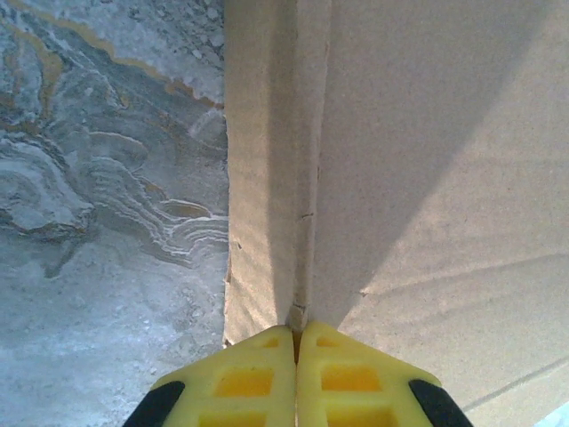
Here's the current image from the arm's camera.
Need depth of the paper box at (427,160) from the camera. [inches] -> The depth is 5.8 in.
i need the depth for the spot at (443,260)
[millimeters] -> That's 171 mm.
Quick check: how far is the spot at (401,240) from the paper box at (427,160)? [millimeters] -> Somewhere around 36 mm.
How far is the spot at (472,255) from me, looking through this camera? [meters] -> 0.182 m, roughly.
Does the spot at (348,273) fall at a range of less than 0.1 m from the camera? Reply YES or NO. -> NO
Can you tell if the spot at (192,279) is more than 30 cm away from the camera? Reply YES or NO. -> NO
